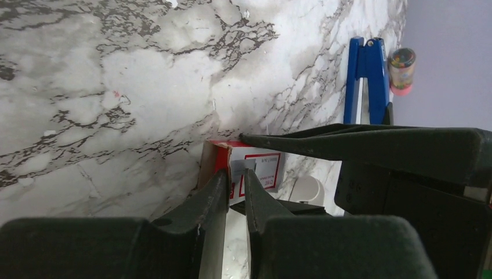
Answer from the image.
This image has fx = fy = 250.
Give me the side offset to the blue stapler seen at (366, 55), measured from the fingertips. Use a full sentence. Taken left-right from the claw, the blue stapler seen at (366, 55) is located 15.3 cm to the right.
How far ahead of the fingertips, along the gripper's axis, is the box seen at (232, 155)? Use a full sentence. The axial distance from the jaws to the box seen at (232, 155) is 0.6 cm.
How far ahead of your fingertips is the blue stapler seen at (366, 55), counting only the way the gripper faces? Use a full sentence. The axial distance from the jaws to the blue stapler seen at (366, 55) is 19.5 cm.
For this frame, decide whether the end effector is aligned with the box seen at (232, 155) to within 3 cm. Yes or no? yes
